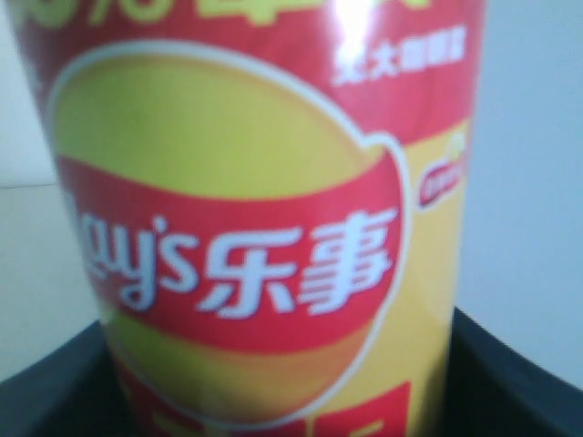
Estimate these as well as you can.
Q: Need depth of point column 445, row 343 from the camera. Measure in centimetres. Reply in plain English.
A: Its depth is about 8.2 centimetres.
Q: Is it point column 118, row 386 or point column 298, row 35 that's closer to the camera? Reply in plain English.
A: Point column 298, row 35 is closest.
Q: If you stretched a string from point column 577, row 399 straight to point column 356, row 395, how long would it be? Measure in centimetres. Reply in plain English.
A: Close to 3.2 centimetres.
